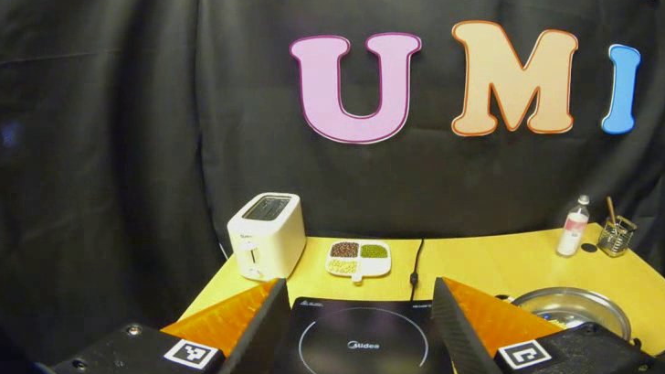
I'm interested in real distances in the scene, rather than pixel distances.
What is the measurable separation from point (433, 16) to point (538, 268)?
0.721 meters

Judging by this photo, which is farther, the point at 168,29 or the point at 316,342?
the point at 168,29

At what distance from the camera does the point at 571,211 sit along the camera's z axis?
538mm

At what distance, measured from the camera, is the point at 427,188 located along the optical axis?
2.292ft

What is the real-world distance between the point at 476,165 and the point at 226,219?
2.311 feet

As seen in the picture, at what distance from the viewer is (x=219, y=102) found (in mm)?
692

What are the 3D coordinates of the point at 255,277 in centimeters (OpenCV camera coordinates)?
(-17.4, 23.1, 60.9)

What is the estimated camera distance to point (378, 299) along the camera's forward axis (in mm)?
557

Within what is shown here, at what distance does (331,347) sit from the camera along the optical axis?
39.3 cm

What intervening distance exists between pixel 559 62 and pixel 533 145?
0.252 m

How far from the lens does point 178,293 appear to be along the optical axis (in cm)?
72.0

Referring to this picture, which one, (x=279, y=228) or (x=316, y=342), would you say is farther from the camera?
(x=279, y=228)

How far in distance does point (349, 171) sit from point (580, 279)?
662mm

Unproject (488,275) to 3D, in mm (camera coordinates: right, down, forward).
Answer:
(349, 244, 578)

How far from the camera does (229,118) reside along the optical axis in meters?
0.709

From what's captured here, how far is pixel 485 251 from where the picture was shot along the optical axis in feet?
2.196

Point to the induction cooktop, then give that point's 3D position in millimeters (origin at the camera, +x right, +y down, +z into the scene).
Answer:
(359,368), at (29, 304, 348)
